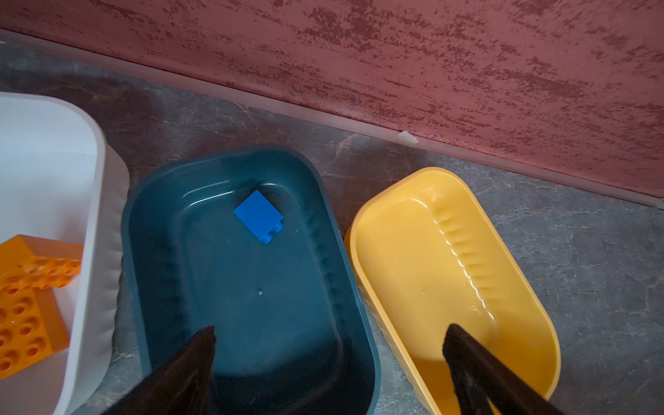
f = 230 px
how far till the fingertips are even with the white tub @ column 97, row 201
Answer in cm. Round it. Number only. 10
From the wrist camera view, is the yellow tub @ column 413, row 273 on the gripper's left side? no
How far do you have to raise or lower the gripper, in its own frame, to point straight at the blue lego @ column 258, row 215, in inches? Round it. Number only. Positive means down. 1
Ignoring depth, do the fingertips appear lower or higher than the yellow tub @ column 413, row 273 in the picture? lower
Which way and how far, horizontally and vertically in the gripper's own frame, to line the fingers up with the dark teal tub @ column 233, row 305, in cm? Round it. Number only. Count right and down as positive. [-9, 10]
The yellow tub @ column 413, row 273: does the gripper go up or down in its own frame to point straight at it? down
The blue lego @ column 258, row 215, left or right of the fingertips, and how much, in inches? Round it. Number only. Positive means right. -3
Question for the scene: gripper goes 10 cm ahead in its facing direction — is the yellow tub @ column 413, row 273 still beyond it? yes
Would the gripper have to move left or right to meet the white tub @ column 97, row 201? left
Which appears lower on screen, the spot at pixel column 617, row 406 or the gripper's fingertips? the spot at pixel column 617, row 406
